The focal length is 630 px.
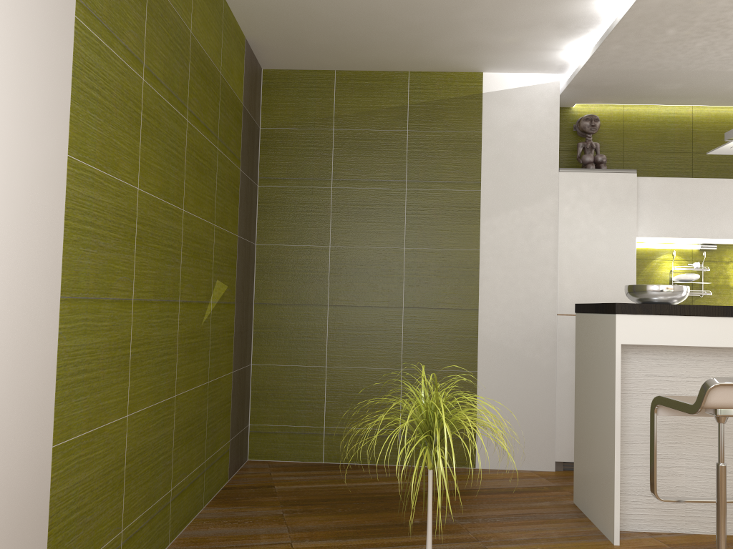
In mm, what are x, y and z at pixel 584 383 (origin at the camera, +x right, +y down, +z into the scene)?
(1193, 597, 3474)

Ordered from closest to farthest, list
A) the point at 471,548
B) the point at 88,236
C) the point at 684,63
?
the point at 88,236
the point at 471,548
the point at 684,63

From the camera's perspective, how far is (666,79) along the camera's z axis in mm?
4273

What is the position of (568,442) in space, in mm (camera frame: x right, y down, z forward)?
(1369, 1141, 4314)

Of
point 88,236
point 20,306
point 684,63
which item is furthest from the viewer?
point 684,63

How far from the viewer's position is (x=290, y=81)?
177 inches

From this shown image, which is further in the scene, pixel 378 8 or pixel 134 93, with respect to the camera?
pixel 378 8

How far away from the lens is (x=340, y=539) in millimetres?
2944

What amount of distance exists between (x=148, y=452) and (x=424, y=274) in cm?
237

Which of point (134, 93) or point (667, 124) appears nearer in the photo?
point (134, 93)

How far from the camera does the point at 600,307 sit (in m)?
3.23

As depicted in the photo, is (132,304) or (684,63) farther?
(684,63)

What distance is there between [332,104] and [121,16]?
7.90 feet

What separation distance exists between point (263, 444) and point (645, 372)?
2.52m

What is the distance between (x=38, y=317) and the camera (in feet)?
5.62

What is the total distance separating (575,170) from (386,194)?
1321 millimetres

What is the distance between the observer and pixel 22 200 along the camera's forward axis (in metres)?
1.62

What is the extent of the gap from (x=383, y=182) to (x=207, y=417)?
6.61 ft

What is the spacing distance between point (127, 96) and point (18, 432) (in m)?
1.21

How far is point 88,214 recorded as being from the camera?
198cm

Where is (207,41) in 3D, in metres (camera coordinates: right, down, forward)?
(-0.80, -1.17, 3.18)

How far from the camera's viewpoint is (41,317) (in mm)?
1729

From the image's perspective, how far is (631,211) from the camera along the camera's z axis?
173 inches
